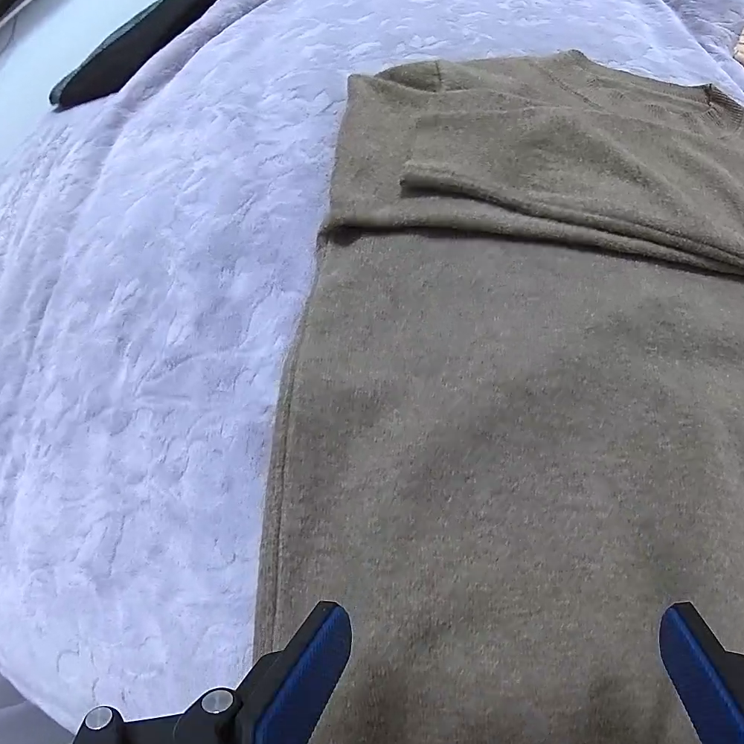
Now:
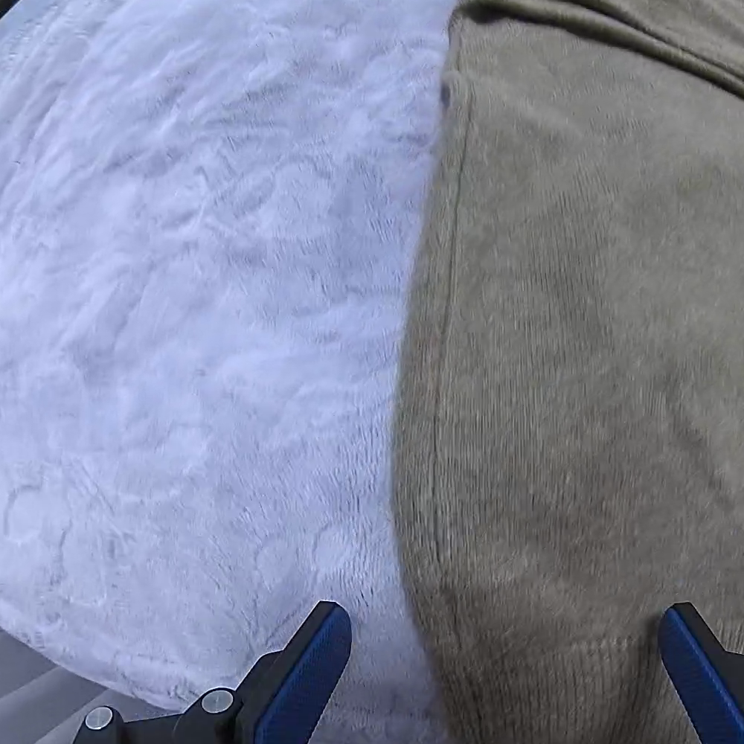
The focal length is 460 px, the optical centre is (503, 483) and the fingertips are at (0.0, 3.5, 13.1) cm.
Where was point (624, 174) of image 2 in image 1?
[475, 395]
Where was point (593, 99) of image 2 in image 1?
[432, 325]
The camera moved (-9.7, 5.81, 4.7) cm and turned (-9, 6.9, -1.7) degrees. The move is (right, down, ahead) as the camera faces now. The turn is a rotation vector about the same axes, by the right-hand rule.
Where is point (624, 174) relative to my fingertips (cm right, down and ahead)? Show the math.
Match in image 1: (475, 395)
Lens distortion: too large to triangulate
Depth ≈ 14.6 cm
Right of the camera ≈ 4.7 cm
Down from the camera ≈ -12.1 cm
From the fingertips = (right, down, depth) - fingertips = (4.7, -12.1, 14.6) - (0.0, 3.5, 13.1) = (4.7, -15.6, 1.5) cm
Between the fingers? no
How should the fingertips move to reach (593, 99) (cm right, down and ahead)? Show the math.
Match in image 1: (432, 325)
Lens distortion: too large to triangulate
Depth ≈ 14.7 cm
Right of the camera ≈ 3.9 cm
Down from the camera ≈ -17.0 cm
From the fingertips = (right, down, depth) - fingertips = (3.9, -17.0, 14.7) - (0.0, 3.5, 13.1) = (3.9, -20.5, 1.6) cm
Between the fingers? no
